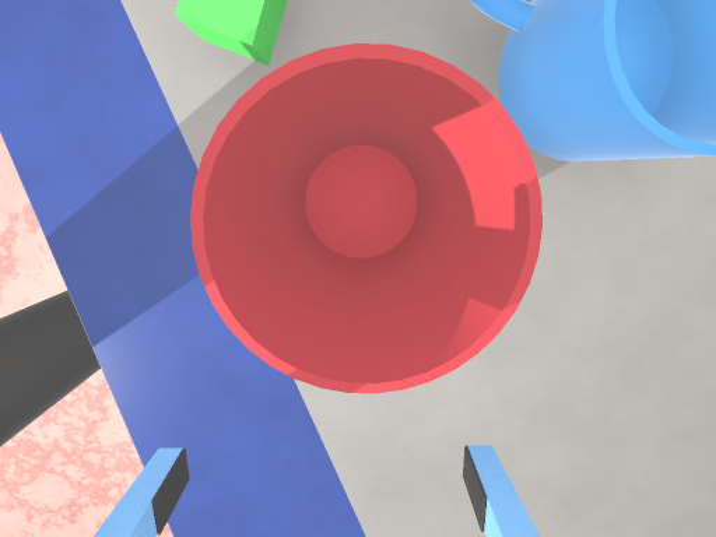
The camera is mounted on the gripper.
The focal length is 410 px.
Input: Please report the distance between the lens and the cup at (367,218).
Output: Roughly 19.8 centimetres.
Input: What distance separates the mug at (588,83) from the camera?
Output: It's roughly 12.2 centimetres from the lens.
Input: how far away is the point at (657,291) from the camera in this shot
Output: Depth: 21.2 centimetres.
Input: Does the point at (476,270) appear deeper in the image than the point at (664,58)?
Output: No
